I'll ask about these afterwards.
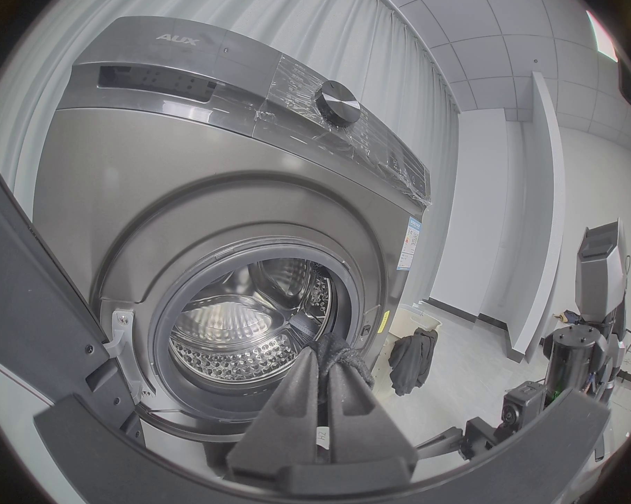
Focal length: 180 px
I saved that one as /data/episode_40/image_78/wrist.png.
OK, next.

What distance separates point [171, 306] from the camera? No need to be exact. 15 centimetres or so.
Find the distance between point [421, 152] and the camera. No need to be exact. About 127 centimetres from the camera.
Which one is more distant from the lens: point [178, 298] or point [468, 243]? Point [468, 243] is the farther one.
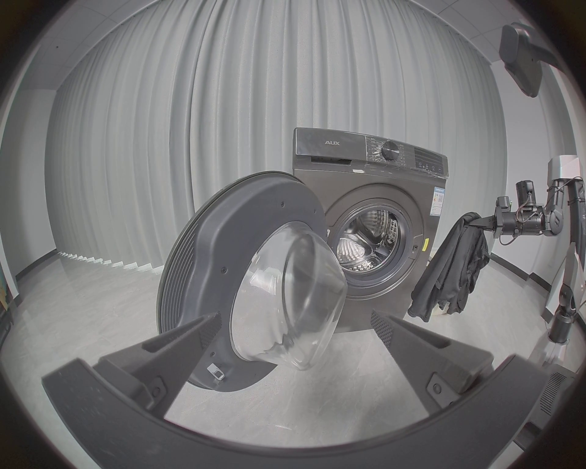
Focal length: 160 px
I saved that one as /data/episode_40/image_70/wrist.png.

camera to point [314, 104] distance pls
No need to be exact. The camera is 78 centimetres from point [314, 104].
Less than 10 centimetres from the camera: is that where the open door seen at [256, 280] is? no
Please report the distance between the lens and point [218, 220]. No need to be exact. 16 centimetres.
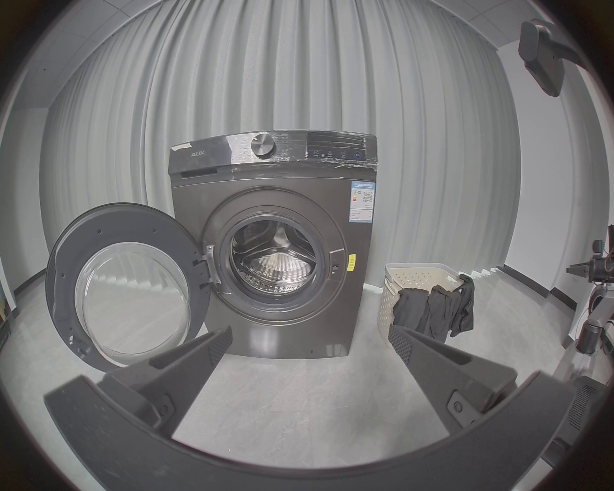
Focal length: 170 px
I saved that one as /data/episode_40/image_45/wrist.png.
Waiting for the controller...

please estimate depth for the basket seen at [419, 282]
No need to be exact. About 79 centimetres from the camera.
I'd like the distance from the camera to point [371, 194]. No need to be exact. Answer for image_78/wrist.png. 25 centimetres or so.
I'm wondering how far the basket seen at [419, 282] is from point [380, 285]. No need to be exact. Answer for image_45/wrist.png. Around 38 centimetres, point to point.
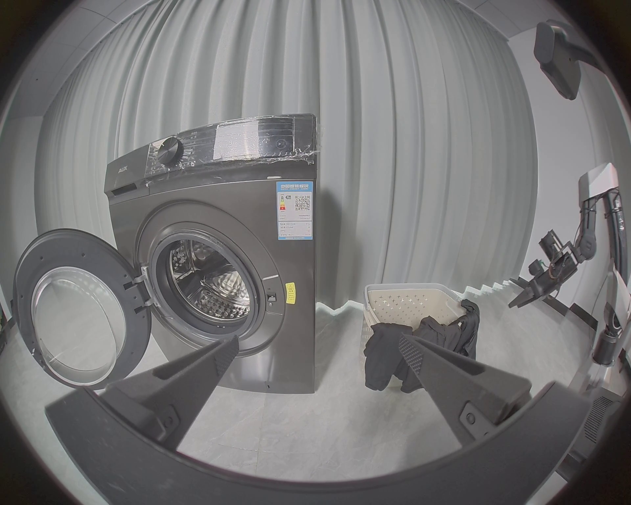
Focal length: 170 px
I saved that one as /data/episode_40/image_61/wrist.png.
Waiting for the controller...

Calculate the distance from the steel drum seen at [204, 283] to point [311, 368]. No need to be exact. 58 centimetres or so.
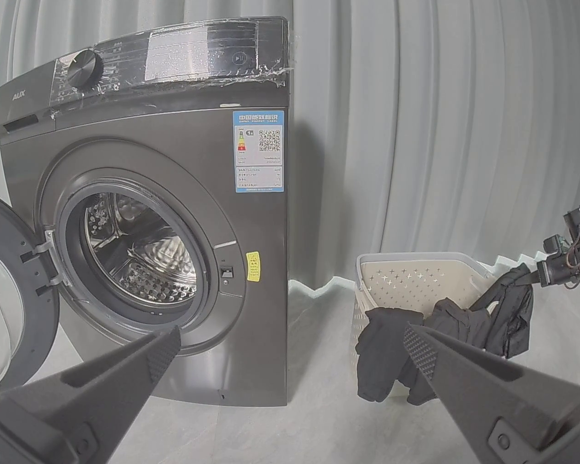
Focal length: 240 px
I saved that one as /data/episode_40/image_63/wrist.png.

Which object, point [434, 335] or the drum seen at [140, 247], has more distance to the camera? It's the drum seen at [140, 247].
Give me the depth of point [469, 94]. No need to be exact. About 74 centimetres.
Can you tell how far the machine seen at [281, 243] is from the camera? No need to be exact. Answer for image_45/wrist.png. About 77 centimetres.
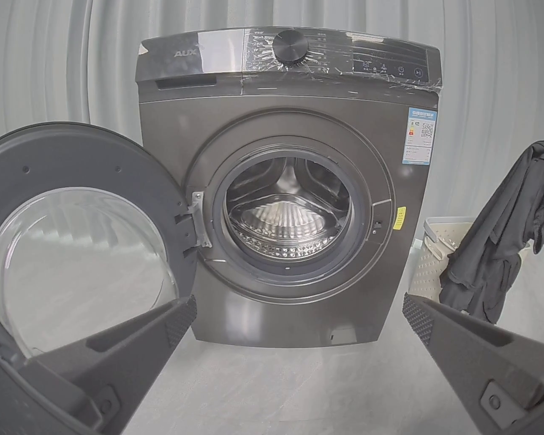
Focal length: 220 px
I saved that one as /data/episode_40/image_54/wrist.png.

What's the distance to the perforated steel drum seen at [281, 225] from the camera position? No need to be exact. 77 centimetres, roughly.
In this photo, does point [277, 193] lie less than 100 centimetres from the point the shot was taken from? yes
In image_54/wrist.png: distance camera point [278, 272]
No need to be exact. Looks like 54 centimetres.
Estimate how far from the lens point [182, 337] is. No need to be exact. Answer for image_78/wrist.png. Approximately 39 centimetres.
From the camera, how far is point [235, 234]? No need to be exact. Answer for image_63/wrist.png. Somewhere near 36 centimetres.
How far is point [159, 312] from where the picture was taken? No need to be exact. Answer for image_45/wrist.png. Roughly 33 centimetres.
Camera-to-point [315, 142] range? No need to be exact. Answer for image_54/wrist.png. Looks like 39 centimetres.
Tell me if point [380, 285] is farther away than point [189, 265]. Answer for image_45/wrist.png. yes
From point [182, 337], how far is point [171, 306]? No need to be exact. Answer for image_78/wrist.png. Around 36 centimetres, point to point.
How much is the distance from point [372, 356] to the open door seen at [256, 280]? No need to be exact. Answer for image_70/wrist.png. Just about 73 centimetres.
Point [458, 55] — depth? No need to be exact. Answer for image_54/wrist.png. About 64 centimetres from the camera.
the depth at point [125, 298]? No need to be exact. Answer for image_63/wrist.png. Roughly 49 centimetres.
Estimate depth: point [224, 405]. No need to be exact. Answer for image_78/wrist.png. Estimated at 22 centimetres.
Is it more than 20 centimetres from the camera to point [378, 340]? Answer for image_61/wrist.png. yes
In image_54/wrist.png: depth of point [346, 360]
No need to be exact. The camera is 61 centimetres from point [346, 360].
